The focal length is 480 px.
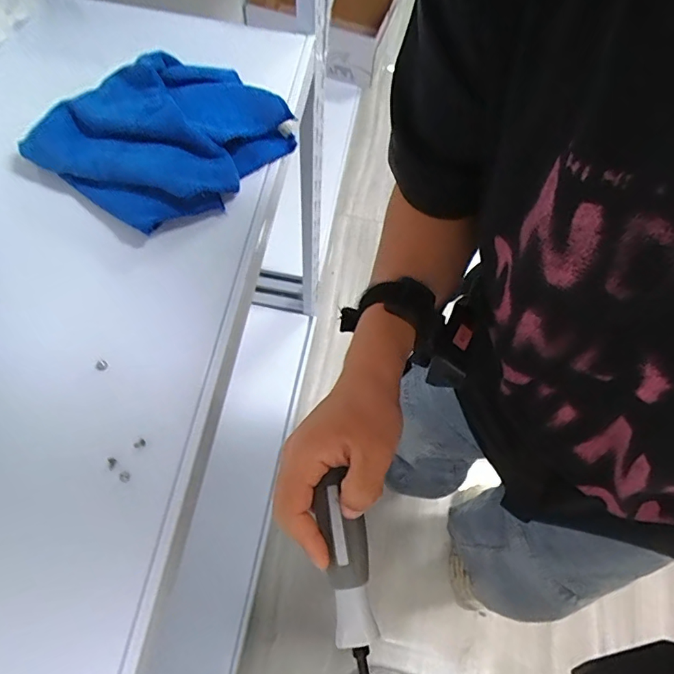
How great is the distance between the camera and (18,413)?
0.442 metres

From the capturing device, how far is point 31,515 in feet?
1.558

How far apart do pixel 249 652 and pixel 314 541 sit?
103.1 centimetres

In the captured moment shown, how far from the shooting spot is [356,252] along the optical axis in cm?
152.2

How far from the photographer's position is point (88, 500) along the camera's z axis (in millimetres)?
506

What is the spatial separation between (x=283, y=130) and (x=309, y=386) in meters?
0.920

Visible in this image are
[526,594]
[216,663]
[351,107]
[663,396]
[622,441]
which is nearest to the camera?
[663,396]

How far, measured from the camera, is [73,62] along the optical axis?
66.9cm

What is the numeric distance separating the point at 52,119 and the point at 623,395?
0.547 m

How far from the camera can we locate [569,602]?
63.7 cm

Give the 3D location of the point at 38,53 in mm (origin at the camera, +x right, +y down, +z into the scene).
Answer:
(-374, -355, 609)

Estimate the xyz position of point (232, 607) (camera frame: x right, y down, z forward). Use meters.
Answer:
(-0.239, 0.617, 1.089)

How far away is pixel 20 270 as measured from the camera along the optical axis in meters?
0.439

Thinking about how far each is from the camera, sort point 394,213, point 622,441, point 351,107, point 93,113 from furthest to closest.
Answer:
1. point 351,107
2. point 93,113
3. point 394,213
4. point 622,441

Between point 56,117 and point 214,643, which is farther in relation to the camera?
point 214,643

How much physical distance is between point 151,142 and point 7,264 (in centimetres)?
17.5

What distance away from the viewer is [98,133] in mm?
468

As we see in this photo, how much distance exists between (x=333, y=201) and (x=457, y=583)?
1134 millimetres

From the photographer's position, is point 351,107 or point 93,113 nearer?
point 93,113

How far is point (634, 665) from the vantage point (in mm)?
290

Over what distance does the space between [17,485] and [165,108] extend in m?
0.386

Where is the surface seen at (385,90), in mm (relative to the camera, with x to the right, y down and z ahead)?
(167, -854, 1684)
